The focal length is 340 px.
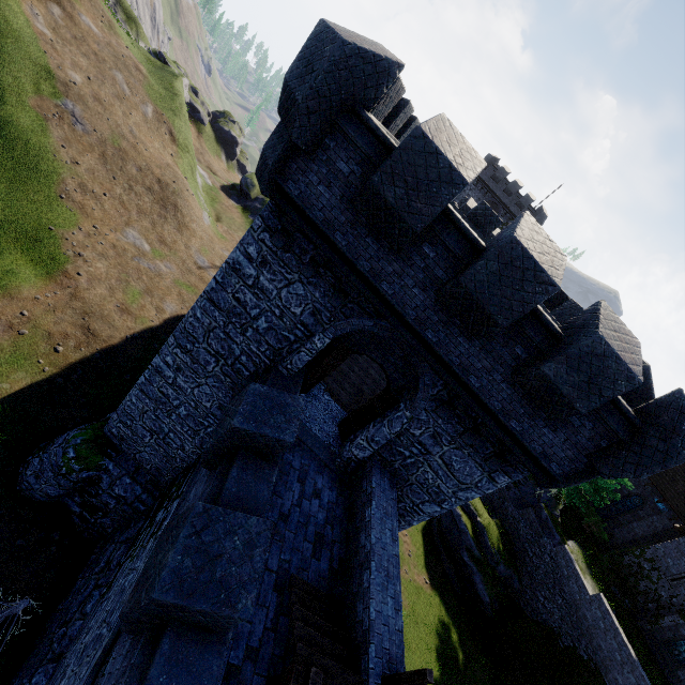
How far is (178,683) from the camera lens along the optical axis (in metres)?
4.52

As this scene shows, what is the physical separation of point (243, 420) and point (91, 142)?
2849 centimetres

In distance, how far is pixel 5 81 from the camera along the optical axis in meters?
21.5

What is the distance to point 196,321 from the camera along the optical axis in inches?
400

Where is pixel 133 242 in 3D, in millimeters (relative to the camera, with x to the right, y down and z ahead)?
(-14643, -7003, 23969)

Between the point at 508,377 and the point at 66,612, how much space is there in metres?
15.5

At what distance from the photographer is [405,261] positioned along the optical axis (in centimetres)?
736

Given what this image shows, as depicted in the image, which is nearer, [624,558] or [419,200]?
[419,200]

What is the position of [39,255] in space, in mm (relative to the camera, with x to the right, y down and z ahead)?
(-16777, -4823, 18938)

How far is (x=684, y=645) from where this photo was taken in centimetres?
2180

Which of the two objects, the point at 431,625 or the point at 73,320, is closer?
the point at 73,320

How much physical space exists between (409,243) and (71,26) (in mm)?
38623

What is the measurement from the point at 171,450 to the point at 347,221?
10.8m

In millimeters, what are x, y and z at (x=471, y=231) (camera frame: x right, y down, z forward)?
(2573, -2210, 6832)

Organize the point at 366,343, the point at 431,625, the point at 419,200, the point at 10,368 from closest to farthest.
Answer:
the point at 419,200
the point at 366,343
the point at 10,368
the point at 431,625

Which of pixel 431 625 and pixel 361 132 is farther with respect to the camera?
pixel 431 625

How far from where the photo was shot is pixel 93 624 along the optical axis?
31.4ft

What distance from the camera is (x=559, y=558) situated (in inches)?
972

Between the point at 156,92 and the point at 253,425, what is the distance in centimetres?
3913

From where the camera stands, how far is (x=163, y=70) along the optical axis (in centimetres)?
3575

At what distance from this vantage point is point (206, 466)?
7809 millimetres

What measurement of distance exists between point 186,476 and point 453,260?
437 inches

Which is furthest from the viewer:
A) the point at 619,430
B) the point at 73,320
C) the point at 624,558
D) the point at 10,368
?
the point at 624,558
